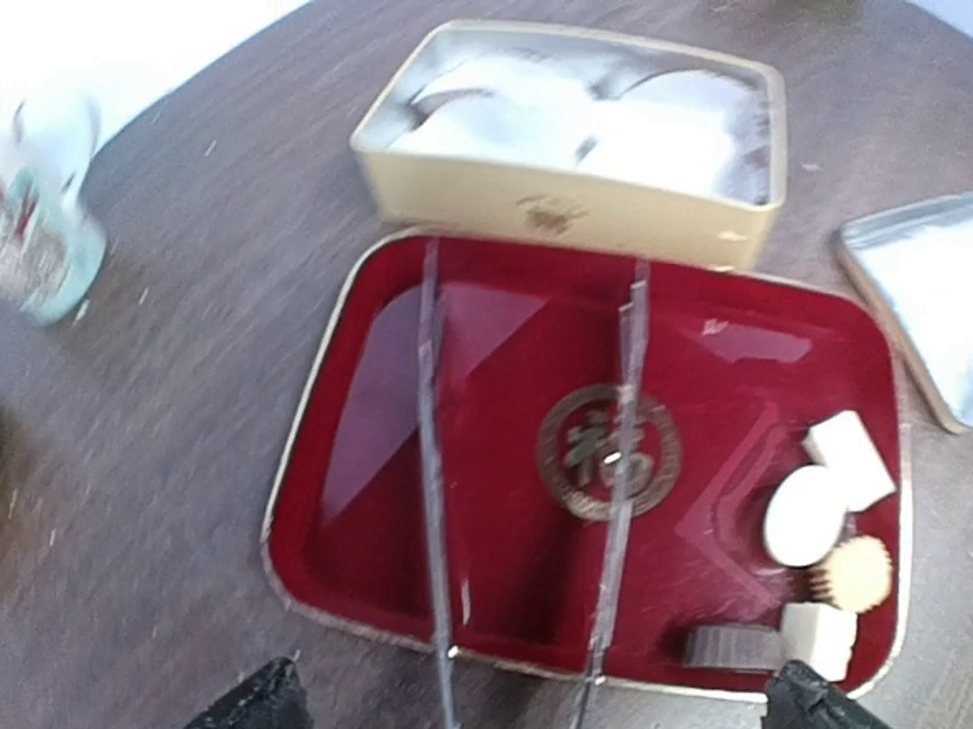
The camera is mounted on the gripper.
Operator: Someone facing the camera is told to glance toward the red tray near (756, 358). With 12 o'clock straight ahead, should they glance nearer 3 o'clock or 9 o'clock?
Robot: 9 o'clock
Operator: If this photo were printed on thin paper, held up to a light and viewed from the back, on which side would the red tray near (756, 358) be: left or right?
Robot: left
